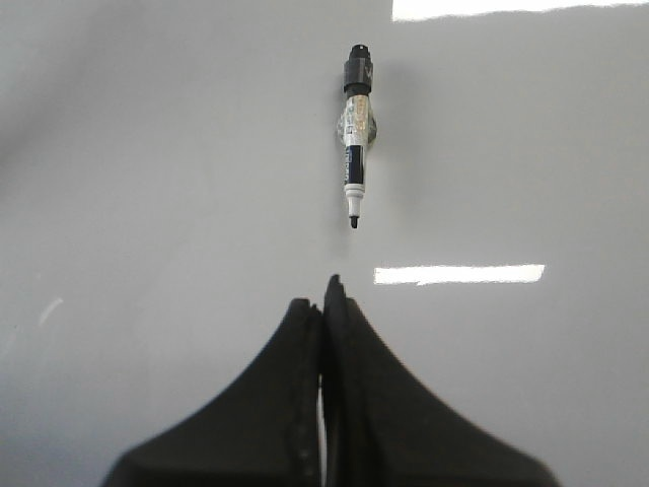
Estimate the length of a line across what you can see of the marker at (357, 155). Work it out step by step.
Real size ≈ 13.0 cm
Edge pixels: (357, 45), (357, 224)
Size in the image = 224 - 45 = 179 px
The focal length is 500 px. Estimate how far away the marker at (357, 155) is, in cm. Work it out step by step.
Distance = focal length × real size / size in the image = 500 × 13.0 / 179 = 36.3 cm
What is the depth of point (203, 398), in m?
0.347
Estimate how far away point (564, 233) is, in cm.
35.7
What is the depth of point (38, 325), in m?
0.362
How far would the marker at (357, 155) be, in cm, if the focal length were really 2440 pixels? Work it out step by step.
Distance = focal length × real size / size in the image = 2440 × 13.0 / 179 = 177.2 cm
